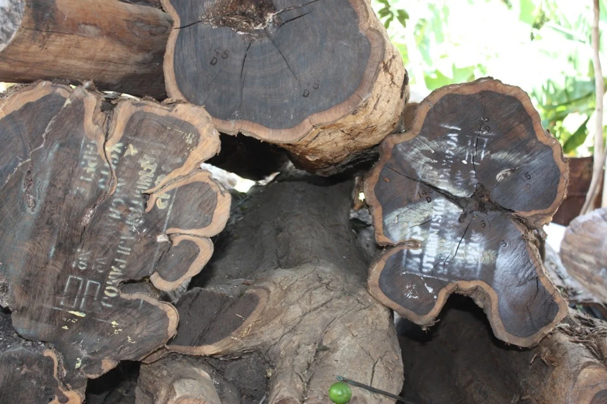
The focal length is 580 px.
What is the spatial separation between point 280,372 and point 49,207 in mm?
977

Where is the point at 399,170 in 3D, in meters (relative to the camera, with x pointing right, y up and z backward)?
(0.37, 0.12, -2.26)

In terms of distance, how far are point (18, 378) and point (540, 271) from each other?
188 centimetres

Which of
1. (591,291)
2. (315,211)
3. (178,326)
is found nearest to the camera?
(178,326)

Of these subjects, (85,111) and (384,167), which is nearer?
(85,111)

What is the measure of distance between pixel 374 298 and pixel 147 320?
0.88 m

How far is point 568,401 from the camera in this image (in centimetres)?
213

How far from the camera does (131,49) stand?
2.19 metres

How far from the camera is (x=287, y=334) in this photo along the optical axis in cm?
222

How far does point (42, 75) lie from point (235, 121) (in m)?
0.69

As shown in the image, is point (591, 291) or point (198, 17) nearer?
point (198, 17)

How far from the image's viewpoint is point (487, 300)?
2271 mm

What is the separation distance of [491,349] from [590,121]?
5.05m

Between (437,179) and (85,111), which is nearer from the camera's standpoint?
(85,111)

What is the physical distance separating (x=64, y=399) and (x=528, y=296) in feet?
5.62

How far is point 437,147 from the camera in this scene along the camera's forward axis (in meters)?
2.23

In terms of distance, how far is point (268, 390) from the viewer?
2162 mm

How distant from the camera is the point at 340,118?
197cm

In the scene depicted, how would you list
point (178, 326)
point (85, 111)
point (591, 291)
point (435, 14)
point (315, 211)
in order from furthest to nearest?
point (435, 14), point (591, 291), point (315, 211), point (178, 326), point (85, 111)

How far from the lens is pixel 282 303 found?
223 centimetres

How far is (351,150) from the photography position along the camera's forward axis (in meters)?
2.32

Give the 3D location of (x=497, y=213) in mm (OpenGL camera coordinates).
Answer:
(750, -45, -2256)

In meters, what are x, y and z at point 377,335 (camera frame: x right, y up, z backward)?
(0.29, -0.51, -2.24)
